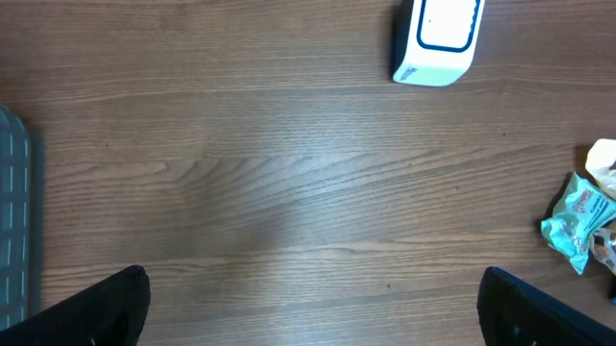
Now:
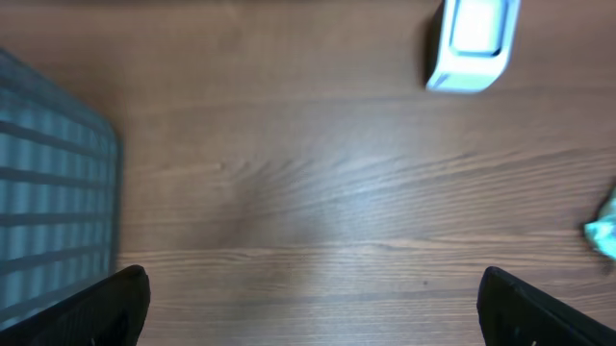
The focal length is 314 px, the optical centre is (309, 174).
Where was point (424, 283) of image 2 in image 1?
[388, 285]
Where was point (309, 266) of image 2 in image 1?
[267, 274]
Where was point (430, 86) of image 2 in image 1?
[397, 79]
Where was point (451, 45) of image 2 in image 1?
[419, 38]
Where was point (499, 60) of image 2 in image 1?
[466, 56]
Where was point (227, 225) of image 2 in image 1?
[174, 233]
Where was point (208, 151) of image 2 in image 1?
[149, 149]
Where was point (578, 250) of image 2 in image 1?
[533, 246]
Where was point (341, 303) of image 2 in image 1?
[302, 311]
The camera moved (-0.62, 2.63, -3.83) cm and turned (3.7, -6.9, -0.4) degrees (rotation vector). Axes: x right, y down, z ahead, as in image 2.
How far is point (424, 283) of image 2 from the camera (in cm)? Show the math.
Match in image 1: (388, 285)
Lens distortion: small
Without the rotation = (388, 285) rotated by (-3.7, 6.9, 0.4) degrees = (431, 314)
Parallax in y = 314 - 283 = 31 px
Pixels from centre = 314 - 174 = 140 px
Depth = (focal length · move down - pixels from centre · move ahead) / parallax = (314 · 2.63 - 140 · (-3.83)) / 31 = (825.82 - (-536.2)) / 31 = 1362.02 / 31 = 43.9 cm
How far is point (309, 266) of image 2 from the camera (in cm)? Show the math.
Match in image 1: (267, 274)
Lens distortion: small
Without the rotation = (267, 274) rotated by (-3.7, 6.9, 0.4) degrees = (304, 296)
Parallax in y = 296 - 266 = 30 px
Pixels from centre = 296 - 174 = 122 px
Depth = (focal length · move down - pixels from centre · move ahead) / parallax = (314 · 2.63 - 122 · (-3.83)) / 30 = (825.82 - (-467.26)) / 30 = 1293.08 / 30 = 43.1 cm
